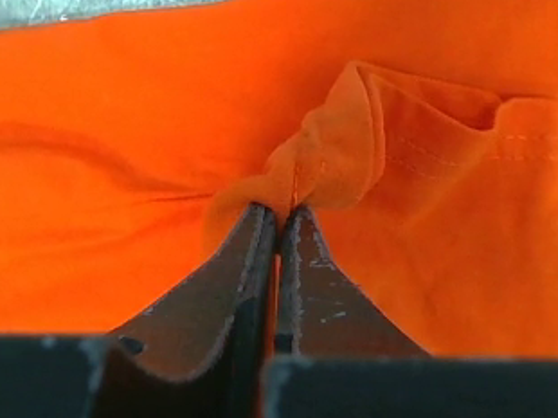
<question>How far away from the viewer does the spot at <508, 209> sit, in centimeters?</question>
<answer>21.8</answer>
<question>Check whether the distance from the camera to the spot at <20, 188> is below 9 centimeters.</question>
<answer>no</answer>
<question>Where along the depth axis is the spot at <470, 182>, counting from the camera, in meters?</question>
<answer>0.217</answer>
